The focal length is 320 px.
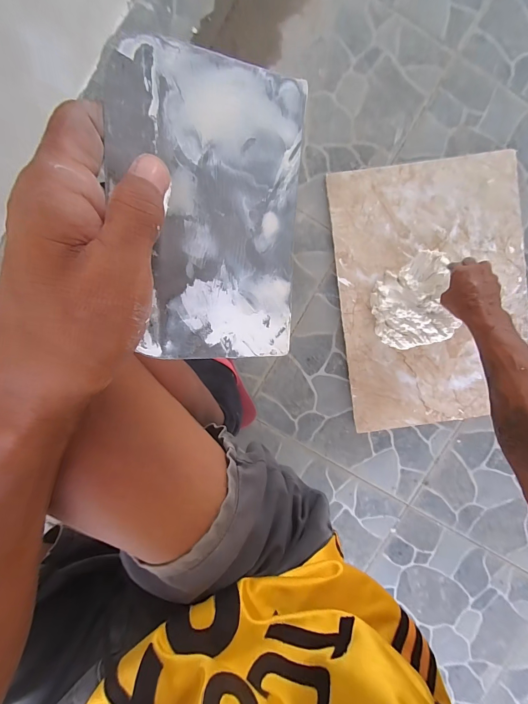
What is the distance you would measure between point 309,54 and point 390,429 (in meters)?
0.722

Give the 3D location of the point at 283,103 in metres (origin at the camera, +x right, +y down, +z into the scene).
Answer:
(0.010, -0.130, 0.166)

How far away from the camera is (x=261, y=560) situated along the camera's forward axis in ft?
0.950

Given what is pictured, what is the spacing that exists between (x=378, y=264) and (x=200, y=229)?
51.8cm

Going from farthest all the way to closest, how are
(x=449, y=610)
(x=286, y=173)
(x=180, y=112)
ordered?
1. (x=449, y=610)
2. (x=286, y=173)
3. (x=180, y=112)

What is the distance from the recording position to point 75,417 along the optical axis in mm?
150

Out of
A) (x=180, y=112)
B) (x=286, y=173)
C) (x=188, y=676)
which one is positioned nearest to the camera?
(x=180, y=112)

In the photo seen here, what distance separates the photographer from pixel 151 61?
14.3 cm

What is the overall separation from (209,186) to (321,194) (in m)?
0.515

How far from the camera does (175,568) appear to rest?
0.821 feet

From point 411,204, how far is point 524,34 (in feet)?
1.217

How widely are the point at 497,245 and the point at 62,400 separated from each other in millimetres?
741

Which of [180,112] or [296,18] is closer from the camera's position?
[180,112]

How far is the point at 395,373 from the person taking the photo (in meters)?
0.616

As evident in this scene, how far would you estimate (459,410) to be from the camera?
630 mm

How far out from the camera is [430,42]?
0.588 meters

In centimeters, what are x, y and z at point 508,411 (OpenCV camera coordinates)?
(26.7, 6.5, 34.7)

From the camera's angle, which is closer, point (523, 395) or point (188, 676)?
point (188, 676)

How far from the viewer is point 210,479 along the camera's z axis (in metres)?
0.261

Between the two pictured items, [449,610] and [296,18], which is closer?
[296,18]

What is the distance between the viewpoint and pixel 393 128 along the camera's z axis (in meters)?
0.596

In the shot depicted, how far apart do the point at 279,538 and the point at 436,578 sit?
0.587m

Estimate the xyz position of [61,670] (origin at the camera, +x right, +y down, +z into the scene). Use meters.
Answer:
(-0.188, 0.295, 0.295)
